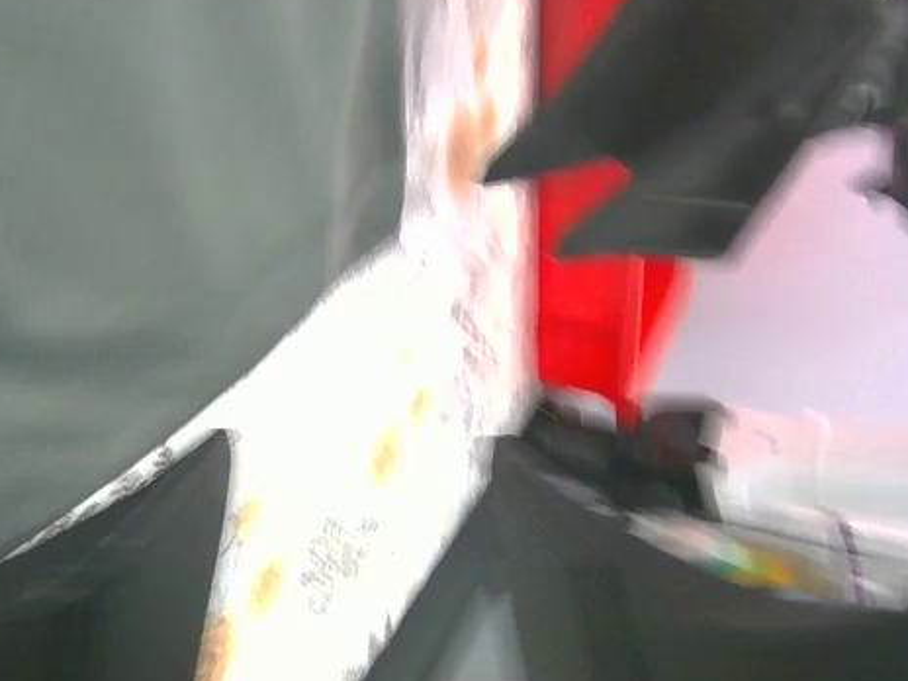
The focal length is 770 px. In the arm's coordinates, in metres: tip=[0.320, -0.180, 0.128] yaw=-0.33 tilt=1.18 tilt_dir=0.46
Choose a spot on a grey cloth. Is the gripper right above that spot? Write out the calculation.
Grey cloth: at (77, 122)
Spot straight below the gripper: (23, 390)
Error right in the image: about 0.018 m
Error up in the image: about 0.070 m
Image right, in the arm's axes = (cos(yaw), sin(yaw)) = (cos(-0.33), sin(-0.33)) = (0.946, -0.324)
Image up, in the arm's axes = (-sin(yaw), cos(yaw)) = (0.324, 0.946)
Move = error right * image right + error up * image up = 0.018 * (0.946, -0.324) + 0.070 * (0.324, 0.946) = (0.040, 0.060) m
Target = tip + move = (0.320, -0.180) + (0.040, 0.060) = (0.360, -0.120) m
Length of the move = sqrt(0.040^2 + 0.060^2) = 0.072 m
Lined up (within 0.02 m)? 0.072 >= 0.02, so no
